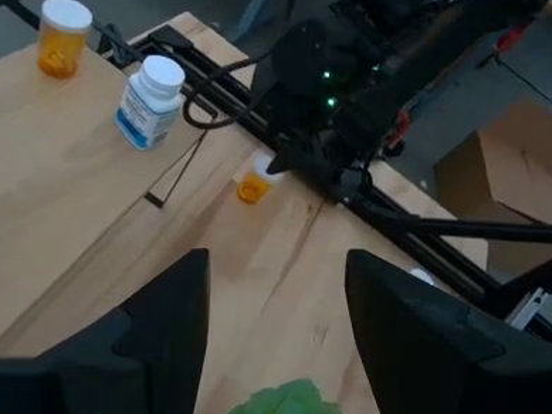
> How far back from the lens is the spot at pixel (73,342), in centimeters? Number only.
6.2
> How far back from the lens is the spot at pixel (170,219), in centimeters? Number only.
60.4
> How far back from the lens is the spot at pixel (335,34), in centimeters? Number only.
44.8
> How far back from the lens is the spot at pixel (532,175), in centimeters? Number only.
257.9
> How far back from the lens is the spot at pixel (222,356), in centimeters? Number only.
53.3
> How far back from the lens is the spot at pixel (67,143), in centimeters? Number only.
40.7
